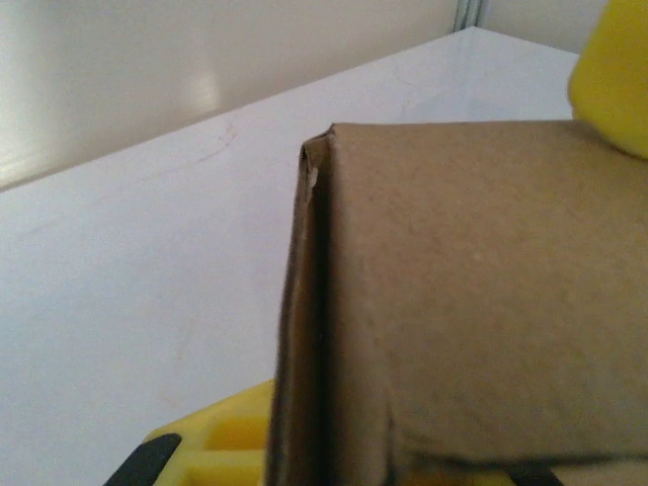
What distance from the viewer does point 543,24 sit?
0.579 metres

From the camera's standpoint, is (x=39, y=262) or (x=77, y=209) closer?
(x=39, y=262)

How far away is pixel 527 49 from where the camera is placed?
1.784ft

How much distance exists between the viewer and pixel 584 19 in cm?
53.9

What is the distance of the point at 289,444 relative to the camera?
61mm

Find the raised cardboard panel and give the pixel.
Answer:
(475, 304)

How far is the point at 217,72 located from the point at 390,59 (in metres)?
0.237

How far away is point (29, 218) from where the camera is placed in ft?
0.987

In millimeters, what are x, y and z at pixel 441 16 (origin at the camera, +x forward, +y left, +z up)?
(613, -182, 350)

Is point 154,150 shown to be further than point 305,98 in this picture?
No

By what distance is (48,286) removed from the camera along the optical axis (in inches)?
9.97

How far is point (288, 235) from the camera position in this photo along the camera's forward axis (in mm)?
283

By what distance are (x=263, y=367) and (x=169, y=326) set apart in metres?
0.063

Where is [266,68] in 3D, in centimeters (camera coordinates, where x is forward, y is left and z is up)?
(44.8, 6.5, 19.7)

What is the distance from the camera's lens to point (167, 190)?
324mm

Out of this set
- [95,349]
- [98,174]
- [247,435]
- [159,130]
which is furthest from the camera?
[159,130]

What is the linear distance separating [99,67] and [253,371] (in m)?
0.297

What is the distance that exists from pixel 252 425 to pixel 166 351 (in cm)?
16.6
